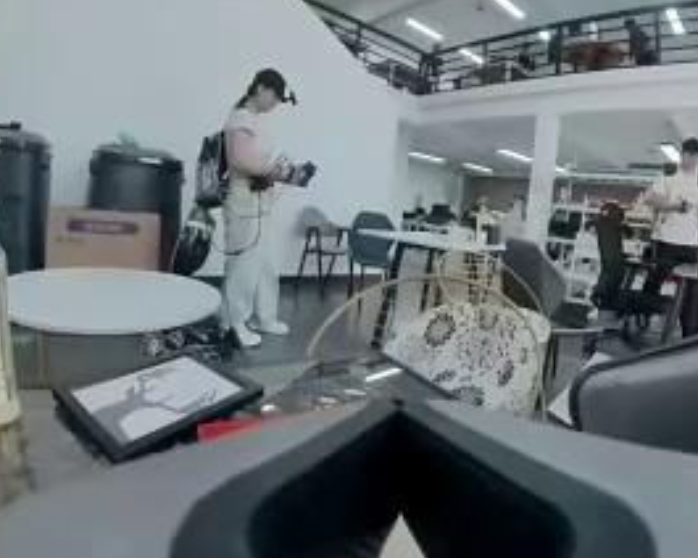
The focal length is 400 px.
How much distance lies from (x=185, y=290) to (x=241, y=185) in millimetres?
1364

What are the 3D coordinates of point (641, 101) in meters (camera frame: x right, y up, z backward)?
(3.229, 1.865, -3.395)

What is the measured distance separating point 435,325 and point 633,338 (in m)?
2.50

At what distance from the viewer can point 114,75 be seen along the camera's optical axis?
2.57 metres

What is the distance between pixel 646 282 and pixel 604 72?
8.871 feet

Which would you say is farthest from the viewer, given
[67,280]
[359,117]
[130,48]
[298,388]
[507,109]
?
[507,109]

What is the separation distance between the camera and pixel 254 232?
2260 mm

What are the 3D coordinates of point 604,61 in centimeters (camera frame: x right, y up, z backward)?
(327.6, 270.1, -396.1)

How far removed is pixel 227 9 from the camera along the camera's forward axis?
9.405ft

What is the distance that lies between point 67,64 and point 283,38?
185.9 cm

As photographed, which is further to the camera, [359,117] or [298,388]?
[359,117]

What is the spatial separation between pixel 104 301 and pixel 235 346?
159.1 cm

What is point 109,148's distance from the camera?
7.121 feet

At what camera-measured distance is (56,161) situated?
2.52 m

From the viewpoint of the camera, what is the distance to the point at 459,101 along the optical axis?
212.04 inches

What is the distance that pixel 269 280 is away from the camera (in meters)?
2.48

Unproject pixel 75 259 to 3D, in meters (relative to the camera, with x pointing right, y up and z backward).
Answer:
(-1.468, 0.058, -1.952)

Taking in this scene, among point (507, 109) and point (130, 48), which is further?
point (507, 109)

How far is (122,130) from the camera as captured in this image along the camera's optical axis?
2.74 metres

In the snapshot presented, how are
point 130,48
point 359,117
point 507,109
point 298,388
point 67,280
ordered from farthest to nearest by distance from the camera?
point 507,109, point 359,117, point 130,48, point 67,280, point 298,388

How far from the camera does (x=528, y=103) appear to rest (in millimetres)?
4541

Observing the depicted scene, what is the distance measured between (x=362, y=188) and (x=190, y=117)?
195.1 centimetres
